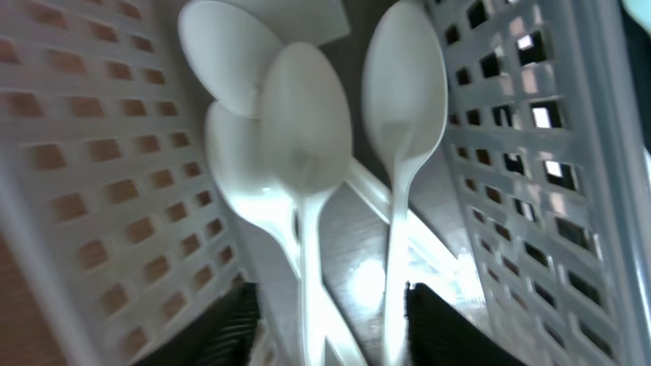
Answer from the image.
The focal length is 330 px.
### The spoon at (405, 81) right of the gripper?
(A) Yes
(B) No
A

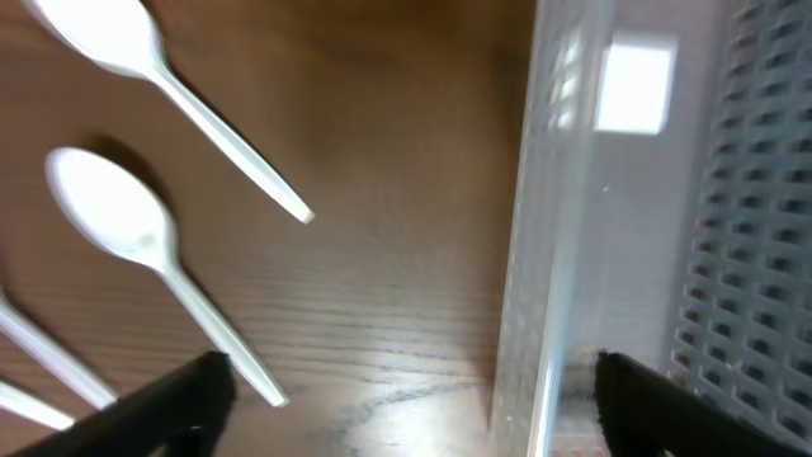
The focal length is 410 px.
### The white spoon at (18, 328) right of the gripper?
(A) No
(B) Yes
A

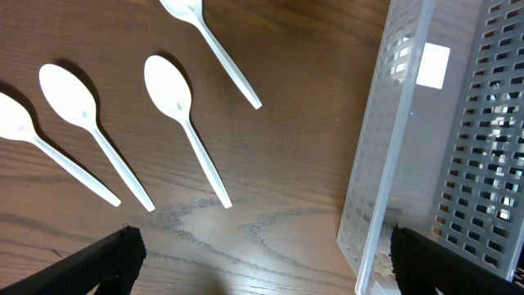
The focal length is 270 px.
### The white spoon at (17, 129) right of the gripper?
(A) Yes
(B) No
B

